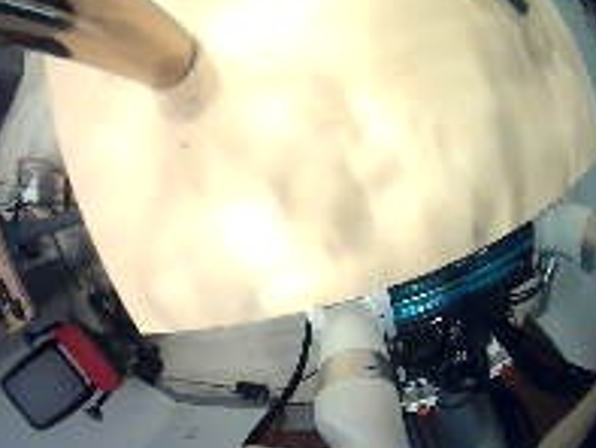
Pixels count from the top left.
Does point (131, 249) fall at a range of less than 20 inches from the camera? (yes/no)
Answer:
Yes
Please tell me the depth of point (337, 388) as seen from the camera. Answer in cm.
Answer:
21.0
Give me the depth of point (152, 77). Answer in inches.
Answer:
8.2
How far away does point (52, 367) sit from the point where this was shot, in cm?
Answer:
66.0
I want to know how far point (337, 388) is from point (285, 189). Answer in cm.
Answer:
23.9
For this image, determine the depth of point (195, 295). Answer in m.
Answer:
0.345
